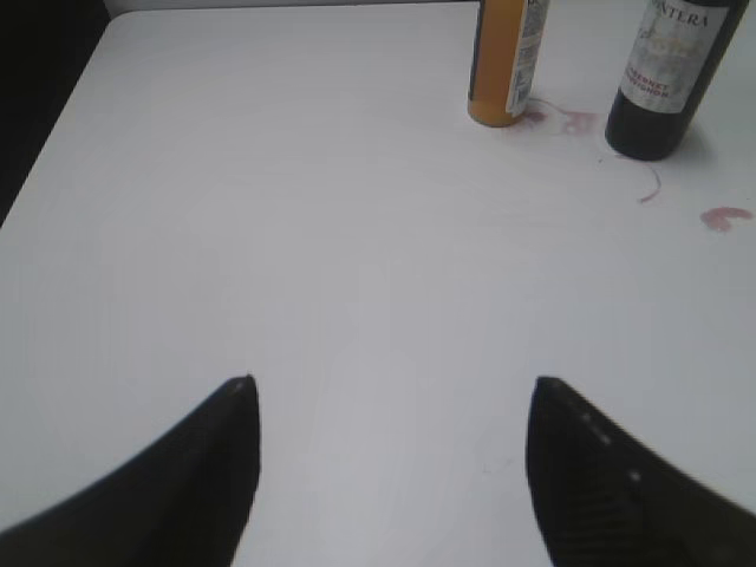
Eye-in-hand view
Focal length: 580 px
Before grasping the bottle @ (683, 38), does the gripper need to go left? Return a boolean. false
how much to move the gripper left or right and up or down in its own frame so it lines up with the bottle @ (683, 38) Move the gripper 0.194 meters to the right and 0.078 meters up.
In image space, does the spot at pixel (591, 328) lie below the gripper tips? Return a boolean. False.
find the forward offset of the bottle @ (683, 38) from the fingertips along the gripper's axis I'd say 0.313 meters.
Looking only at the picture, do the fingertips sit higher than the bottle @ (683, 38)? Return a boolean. False.
